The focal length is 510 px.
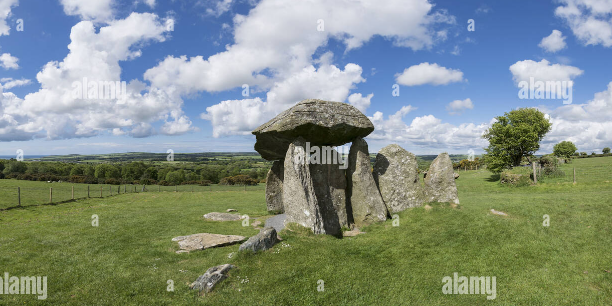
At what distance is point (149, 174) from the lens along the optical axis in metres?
43.3

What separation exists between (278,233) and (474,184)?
1052 inches

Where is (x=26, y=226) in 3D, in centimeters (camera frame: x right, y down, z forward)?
(-1066, 289, 1999)

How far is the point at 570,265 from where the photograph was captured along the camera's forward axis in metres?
14.1

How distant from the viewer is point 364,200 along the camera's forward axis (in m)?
17.5

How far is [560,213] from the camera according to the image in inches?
712

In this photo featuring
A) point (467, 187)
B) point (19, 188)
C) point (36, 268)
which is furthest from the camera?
point (467, 187)

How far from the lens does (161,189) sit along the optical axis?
38759 mm

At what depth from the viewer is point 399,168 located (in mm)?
18251

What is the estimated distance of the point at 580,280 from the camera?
13.4 meters

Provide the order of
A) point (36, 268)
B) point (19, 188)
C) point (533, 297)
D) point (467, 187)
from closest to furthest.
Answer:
1. point (533, 297)
2. point (36, 268)
3. point (19, 188)
4. point (467, 187)

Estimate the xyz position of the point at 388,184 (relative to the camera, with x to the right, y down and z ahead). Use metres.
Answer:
(3.01, 1.18, 18.12)

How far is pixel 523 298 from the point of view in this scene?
1272cm

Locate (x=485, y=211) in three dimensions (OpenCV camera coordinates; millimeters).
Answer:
(6289, 2079, 17483)

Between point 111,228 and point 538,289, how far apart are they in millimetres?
14605

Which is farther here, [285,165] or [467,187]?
[467,187]

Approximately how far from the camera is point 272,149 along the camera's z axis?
18.4 m

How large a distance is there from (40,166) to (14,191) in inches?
522

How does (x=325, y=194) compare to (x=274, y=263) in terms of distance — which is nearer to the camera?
(x=274, y=263)

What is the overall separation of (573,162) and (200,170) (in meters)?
39.6

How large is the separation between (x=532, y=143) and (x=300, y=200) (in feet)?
119

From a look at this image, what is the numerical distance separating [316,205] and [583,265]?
7957mm

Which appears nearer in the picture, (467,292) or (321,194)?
(467,292)
